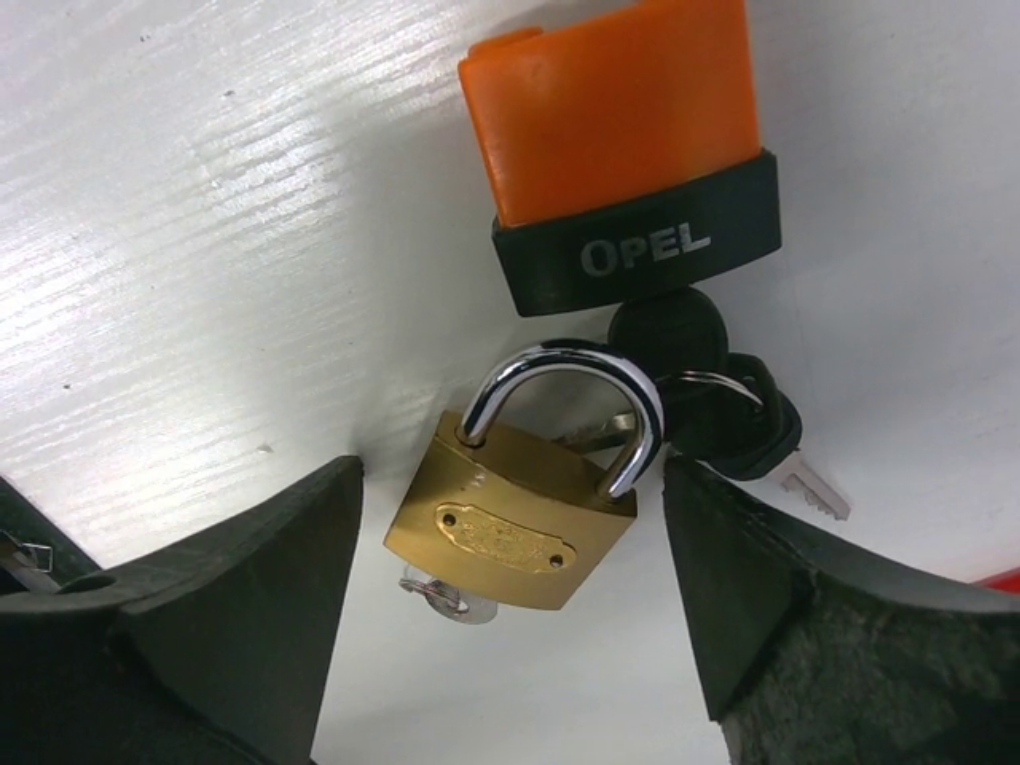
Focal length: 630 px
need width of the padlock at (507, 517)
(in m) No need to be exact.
0.05 metres
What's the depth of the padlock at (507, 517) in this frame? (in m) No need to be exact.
0.13 metres
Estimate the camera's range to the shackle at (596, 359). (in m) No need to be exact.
0.11 metres
